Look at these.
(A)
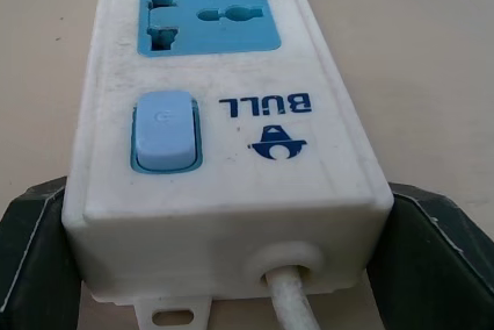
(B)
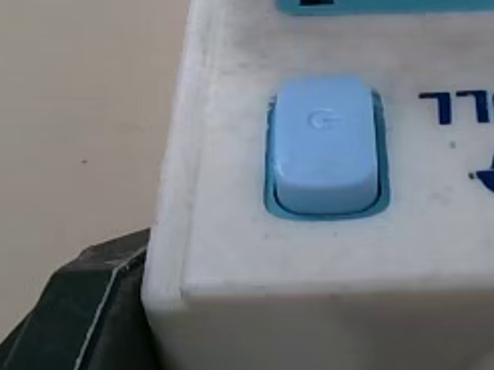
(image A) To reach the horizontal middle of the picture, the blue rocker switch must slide right.
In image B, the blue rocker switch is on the right.
